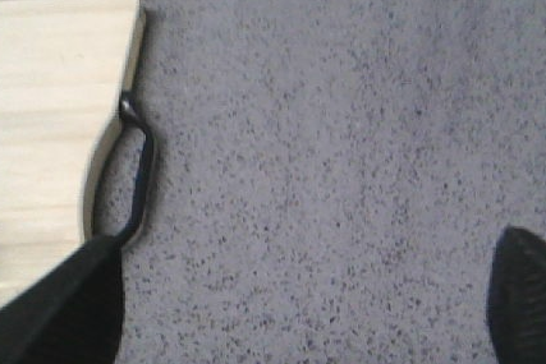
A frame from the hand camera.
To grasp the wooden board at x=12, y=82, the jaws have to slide left.
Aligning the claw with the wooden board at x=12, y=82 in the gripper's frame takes 16.7 centimeters left and 4.0 centimeters down.
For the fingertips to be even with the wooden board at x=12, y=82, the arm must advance 24.0 centimeters.
